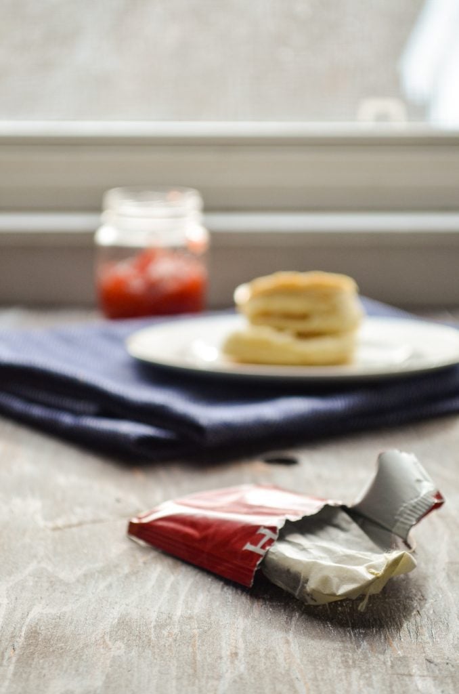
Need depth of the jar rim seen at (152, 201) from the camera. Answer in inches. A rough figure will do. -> 36 in
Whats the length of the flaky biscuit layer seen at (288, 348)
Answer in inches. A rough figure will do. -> 3 in
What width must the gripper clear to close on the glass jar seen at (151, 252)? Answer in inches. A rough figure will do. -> 3 in
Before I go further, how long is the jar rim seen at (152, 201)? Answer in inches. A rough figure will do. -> 3 in
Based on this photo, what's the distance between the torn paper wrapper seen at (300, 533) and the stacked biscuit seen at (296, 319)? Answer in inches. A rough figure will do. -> 9 in
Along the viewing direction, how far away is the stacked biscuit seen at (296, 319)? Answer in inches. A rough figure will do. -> 29 in
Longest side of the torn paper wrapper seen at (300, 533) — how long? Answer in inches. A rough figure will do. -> 5 in
